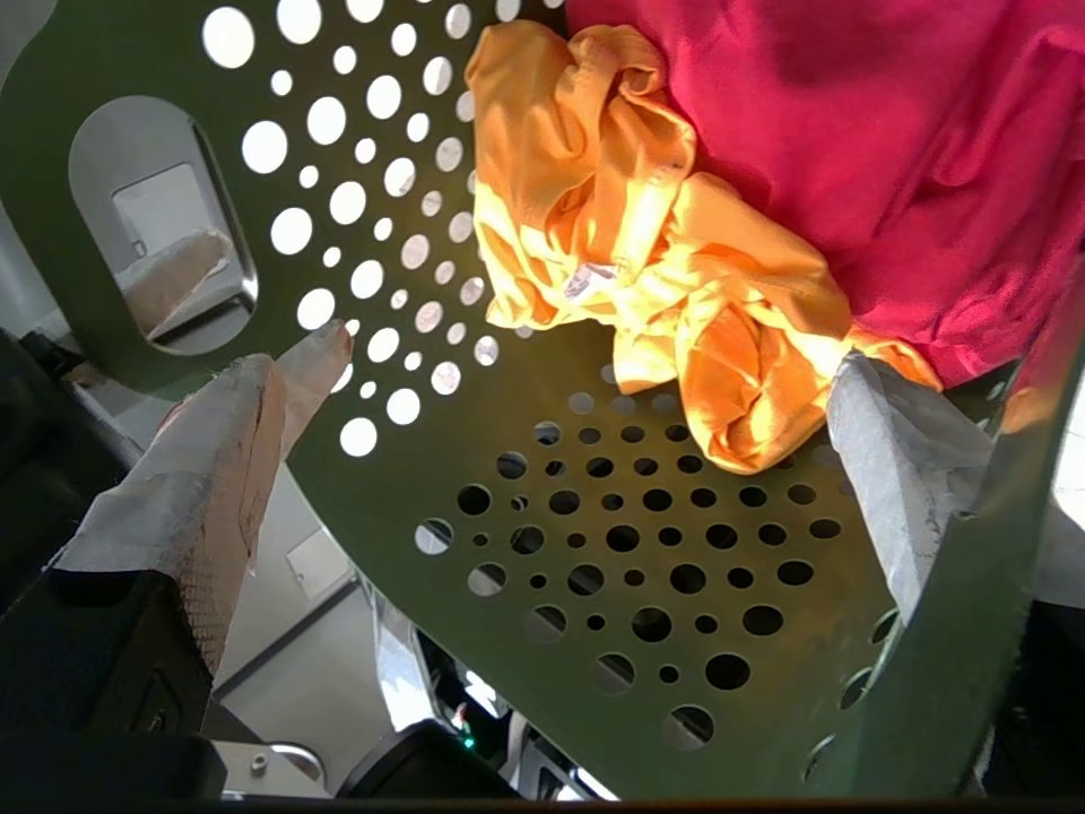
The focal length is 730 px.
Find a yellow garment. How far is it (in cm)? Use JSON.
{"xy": [631, 225], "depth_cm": 29.7}
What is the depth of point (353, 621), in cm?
144.2
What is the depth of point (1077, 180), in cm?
23.0
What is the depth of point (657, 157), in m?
0.28
